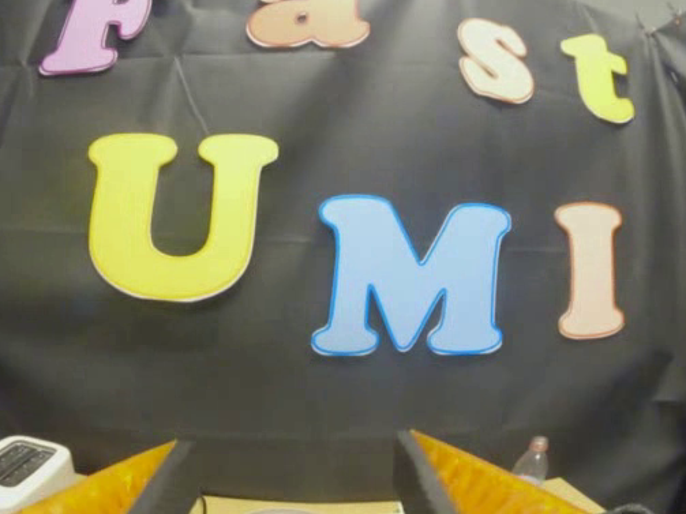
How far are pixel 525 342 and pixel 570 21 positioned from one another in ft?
2.443

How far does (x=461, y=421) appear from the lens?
70.1 centimetres

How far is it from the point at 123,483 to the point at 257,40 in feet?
2.456

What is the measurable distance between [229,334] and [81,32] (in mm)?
692

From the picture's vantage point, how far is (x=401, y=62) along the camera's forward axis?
26.10 inches

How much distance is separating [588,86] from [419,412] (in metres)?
0.766

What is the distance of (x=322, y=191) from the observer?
2.178ft

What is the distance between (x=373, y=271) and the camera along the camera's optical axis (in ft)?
2.185

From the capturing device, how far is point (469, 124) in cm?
68.4

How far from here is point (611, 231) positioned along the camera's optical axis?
703mm

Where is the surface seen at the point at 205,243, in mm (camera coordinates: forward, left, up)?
(648, 212, 24)

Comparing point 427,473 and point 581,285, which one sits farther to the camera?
point 581,285

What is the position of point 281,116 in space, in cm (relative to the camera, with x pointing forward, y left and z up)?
(64.9, 9.2, 25.2)

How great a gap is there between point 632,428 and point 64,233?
1.117 m

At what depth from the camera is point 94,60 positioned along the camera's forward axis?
2.021 feet

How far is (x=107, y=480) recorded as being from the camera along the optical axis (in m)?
0.098

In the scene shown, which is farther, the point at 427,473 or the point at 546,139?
the point at 546,139

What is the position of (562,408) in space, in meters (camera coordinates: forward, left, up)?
(0.698, -0.419, -0.317)

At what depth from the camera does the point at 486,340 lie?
0.700 m

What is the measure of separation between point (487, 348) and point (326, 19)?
2.299ft

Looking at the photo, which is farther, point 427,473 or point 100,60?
point 100,60
